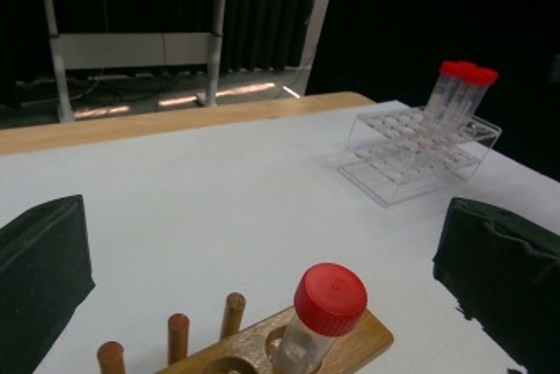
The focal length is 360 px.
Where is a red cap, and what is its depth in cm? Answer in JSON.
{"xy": [330, 298], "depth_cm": 10.9}
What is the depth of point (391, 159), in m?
0.450
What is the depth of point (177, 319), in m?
0.161
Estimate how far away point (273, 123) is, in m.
0.509
